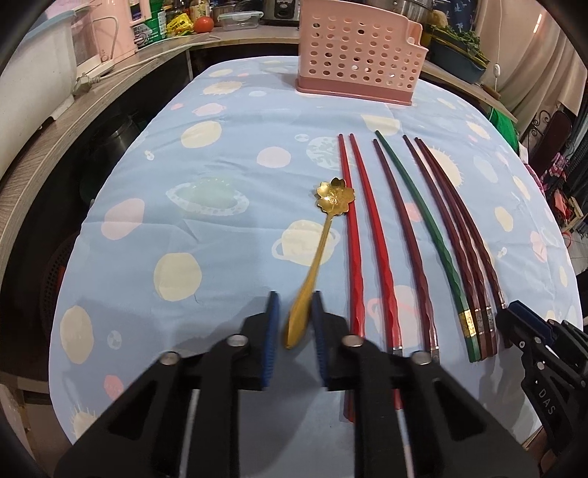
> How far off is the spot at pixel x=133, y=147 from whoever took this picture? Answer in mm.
199 mm
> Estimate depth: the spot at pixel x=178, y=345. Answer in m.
0.109 m
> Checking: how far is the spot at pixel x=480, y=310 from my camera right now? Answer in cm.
12.3 cm
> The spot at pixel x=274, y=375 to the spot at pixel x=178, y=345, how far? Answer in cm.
5.8 cm
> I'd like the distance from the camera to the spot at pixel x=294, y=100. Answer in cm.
25.0 cm
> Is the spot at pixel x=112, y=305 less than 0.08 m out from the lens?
Nope
